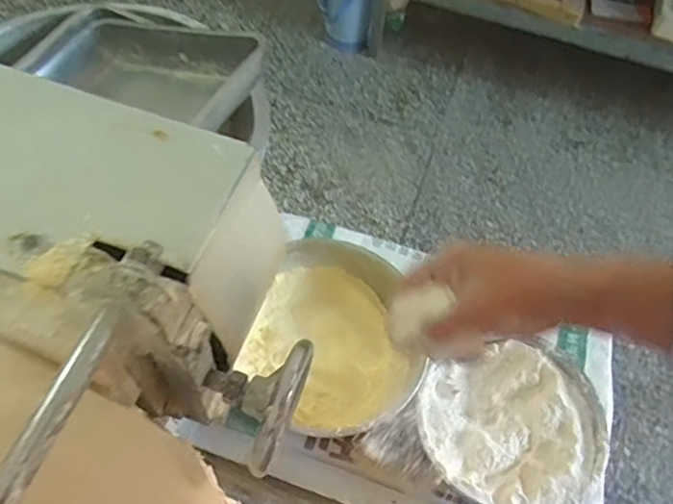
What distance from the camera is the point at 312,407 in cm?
71.7

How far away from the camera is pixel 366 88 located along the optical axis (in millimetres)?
1940

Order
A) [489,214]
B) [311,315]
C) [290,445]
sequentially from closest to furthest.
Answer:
[290,445] < [311,315] < [489,214]

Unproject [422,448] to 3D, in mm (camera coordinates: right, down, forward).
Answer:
(97, 222, 649)

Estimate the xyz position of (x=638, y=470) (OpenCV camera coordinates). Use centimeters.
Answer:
(70.6, 51.1, 134.4)

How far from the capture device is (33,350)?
292 millimetres

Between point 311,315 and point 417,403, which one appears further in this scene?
point 311,315

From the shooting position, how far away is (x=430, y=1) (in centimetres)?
186.3

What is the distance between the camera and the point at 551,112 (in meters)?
1.990

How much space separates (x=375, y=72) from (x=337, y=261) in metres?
1.348

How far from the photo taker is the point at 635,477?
4.383ft

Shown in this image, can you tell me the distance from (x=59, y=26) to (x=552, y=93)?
5.327 feet

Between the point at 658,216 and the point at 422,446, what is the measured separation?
1.467 meters

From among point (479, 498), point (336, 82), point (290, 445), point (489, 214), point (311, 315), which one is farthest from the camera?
point (336, 82)

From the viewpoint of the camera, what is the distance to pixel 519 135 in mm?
1890

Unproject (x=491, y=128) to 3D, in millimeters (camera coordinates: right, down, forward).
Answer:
(510, -405, 1889)

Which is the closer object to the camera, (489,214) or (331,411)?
(331,411)

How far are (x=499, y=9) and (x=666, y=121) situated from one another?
70.4 centimetres

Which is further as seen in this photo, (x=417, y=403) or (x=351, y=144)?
(x=351, y=144)

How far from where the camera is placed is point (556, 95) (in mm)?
2032

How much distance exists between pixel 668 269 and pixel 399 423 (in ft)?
1.185

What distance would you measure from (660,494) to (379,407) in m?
0.991

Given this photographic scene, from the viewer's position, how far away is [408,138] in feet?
6.007
